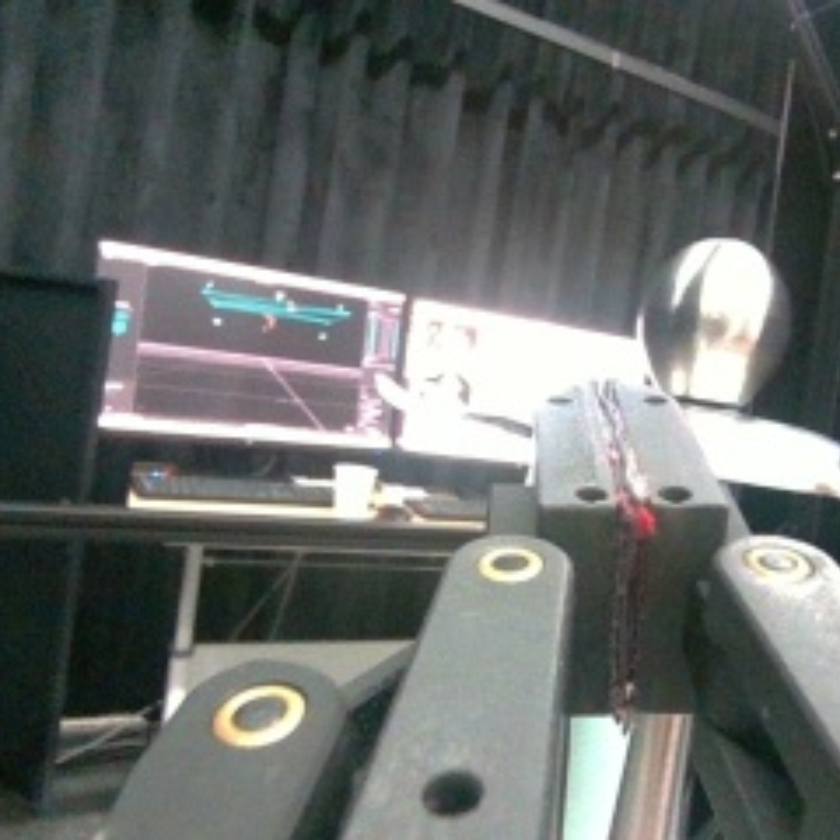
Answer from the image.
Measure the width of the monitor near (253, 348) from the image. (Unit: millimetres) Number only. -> 331
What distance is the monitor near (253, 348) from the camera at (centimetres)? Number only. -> 147.1
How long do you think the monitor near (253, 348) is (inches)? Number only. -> 20.8
